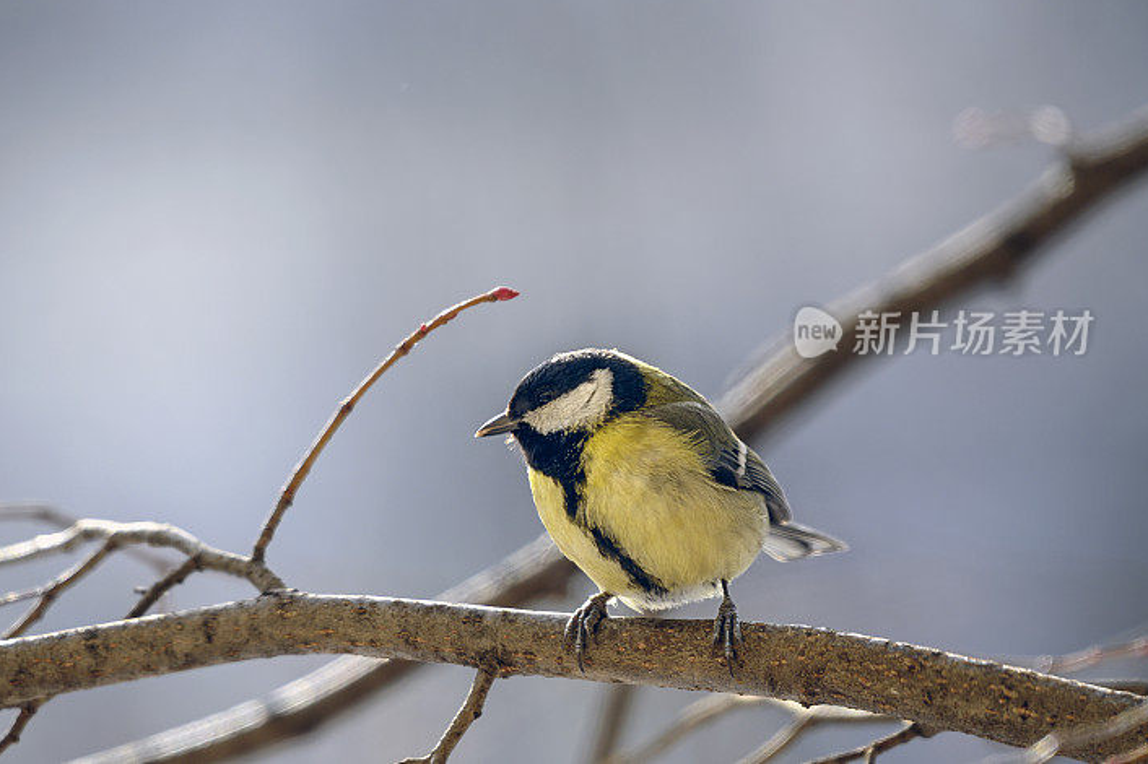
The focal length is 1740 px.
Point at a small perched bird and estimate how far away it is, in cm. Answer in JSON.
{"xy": [646, 490], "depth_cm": 43.2}
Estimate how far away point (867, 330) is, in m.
0.59
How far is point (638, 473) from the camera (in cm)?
43.4
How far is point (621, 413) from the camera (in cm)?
44.8
